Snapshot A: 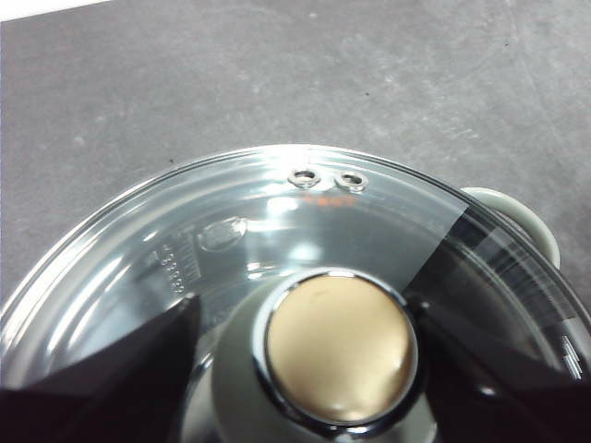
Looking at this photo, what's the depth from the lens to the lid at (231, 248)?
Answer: about 210 mm
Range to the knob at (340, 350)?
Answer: about 108 mm
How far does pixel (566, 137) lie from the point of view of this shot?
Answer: about 456 mm
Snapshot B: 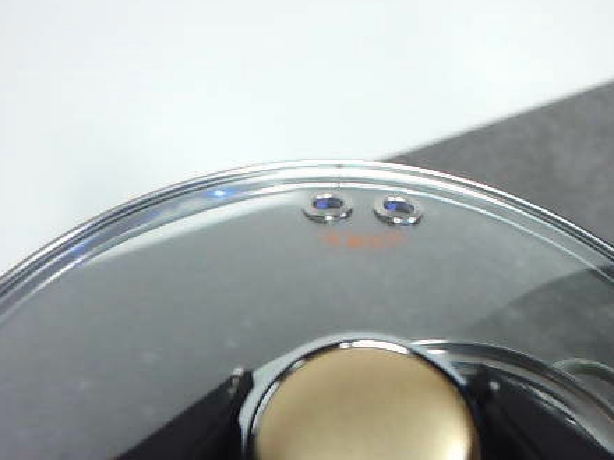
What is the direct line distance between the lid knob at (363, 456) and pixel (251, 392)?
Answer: about 26 mm
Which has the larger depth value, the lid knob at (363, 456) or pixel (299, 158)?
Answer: pixel (299, 158)
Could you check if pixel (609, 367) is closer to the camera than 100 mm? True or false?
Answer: false
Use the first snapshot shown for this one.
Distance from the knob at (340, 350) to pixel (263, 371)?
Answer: about 20 mm
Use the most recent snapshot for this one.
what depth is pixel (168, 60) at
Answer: about 708 mm
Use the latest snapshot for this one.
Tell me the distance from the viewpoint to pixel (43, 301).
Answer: about 192 mm
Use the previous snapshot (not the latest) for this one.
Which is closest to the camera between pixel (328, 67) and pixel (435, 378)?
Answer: pixel (435, 378)
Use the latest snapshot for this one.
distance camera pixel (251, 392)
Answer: about 116 mm
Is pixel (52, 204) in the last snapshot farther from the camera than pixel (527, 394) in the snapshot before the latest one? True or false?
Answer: true
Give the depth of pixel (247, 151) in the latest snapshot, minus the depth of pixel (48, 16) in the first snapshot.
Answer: 300 mm
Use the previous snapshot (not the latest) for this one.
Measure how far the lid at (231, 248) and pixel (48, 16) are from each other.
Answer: about 490 mm
